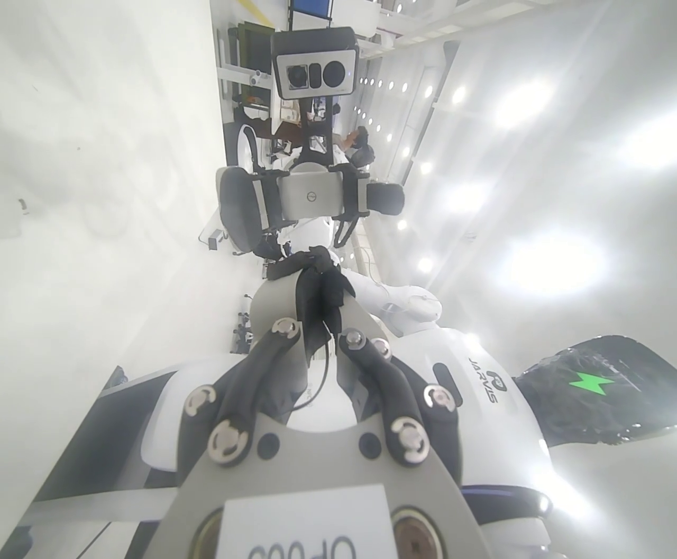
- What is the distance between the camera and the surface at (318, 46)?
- about 0.18 m
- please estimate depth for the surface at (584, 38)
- about 3.11 m
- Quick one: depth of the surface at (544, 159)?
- about 3.51 m
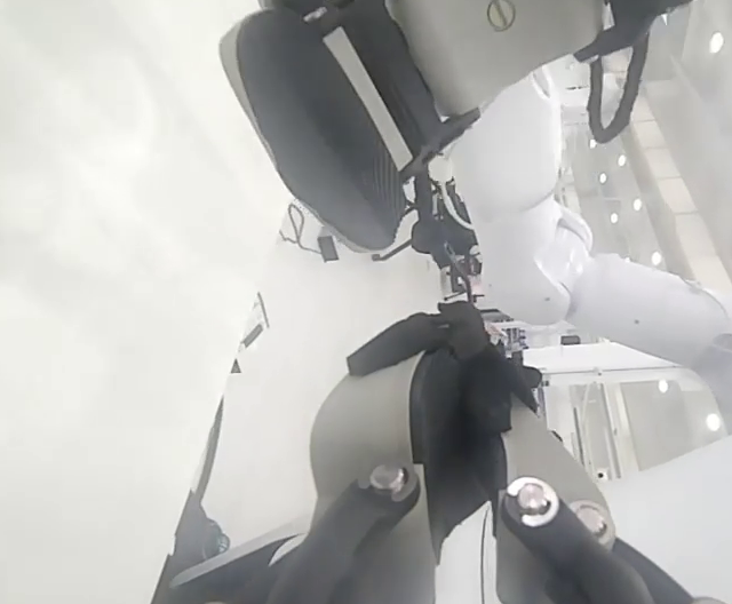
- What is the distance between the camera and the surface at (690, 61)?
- about 5.48 m
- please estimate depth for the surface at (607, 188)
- about 5.71 m
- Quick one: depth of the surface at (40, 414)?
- about 0.31 m
